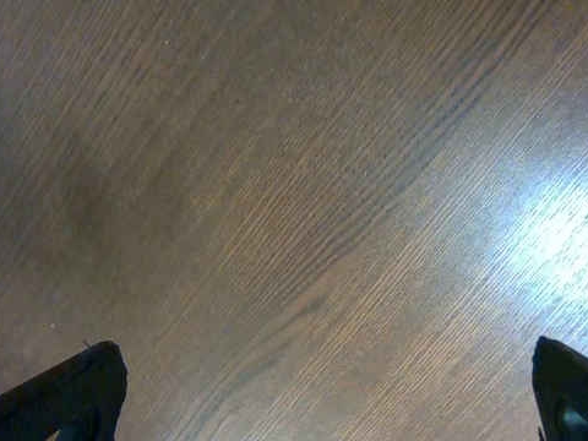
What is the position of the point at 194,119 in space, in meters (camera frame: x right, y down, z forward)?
(-0.061, -0.062, 0.246)

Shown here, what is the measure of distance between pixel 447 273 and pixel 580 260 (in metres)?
0.085

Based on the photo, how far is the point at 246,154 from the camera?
0.810 ft

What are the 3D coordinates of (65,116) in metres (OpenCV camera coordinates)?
(-0.141, -0.064, 0.251)

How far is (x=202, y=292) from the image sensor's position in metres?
0.262

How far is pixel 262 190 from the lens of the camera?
9.82 inches

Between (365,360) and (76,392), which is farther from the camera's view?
(365,360)

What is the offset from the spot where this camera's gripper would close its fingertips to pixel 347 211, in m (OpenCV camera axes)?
(0.029, -0.040, 0.153)

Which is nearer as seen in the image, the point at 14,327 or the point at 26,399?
the point at 26,399

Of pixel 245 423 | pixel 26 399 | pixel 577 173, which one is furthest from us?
pixel 245 423

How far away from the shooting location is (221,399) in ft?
0.894

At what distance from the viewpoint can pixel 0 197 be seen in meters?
0.261

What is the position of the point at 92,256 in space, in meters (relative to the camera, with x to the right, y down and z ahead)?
(-0.130, 0.023, 0.263)

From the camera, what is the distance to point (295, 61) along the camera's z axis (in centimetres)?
23.7

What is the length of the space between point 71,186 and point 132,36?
0.101 m

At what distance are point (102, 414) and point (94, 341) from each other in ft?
0.685

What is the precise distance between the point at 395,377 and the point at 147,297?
172mm

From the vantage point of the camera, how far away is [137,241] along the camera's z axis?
260mm

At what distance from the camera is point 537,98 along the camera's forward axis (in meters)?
0.231

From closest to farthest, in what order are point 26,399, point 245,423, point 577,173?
point 26,399
point 577,173
point 245,423

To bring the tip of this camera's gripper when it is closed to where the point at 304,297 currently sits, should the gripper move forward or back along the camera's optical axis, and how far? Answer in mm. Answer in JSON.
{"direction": "forward", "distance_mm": 163}

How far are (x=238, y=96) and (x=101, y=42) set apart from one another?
88 millimetres

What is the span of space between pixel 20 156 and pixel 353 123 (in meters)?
0.209

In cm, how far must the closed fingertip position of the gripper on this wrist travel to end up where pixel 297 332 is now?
17.2

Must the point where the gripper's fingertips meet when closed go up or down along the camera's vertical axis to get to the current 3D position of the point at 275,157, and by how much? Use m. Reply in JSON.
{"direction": "up", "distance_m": 0.073}

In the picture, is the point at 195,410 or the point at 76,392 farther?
the point at 195,410

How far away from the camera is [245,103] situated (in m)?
0.242
